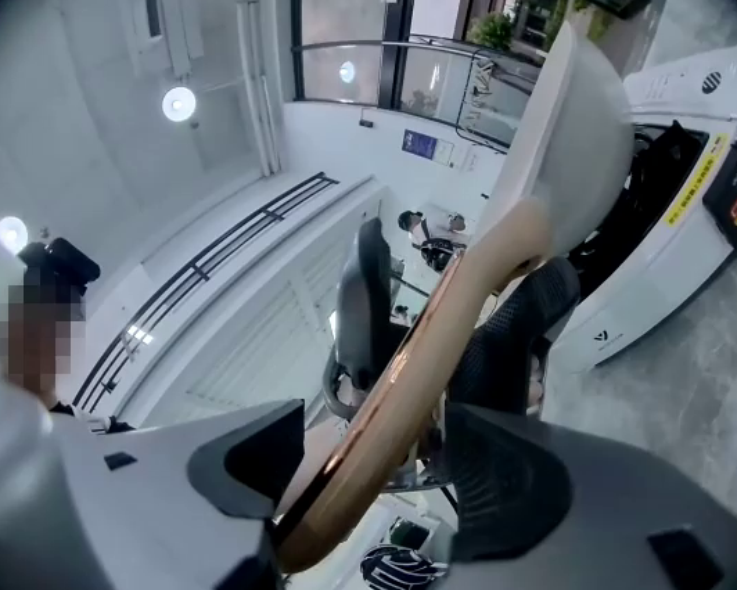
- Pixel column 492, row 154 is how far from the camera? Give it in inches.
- About 72.8 inches.
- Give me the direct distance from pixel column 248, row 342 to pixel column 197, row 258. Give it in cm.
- About 121.5 centimetres.
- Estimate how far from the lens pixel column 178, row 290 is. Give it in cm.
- About 187.3 centimetres.
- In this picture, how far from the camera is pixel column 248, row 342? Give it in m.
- About 2.300 metres.
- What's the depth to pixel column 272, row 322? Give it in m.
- About 2.562 metres.
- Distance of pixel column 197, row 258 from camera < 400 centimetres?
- Yes.
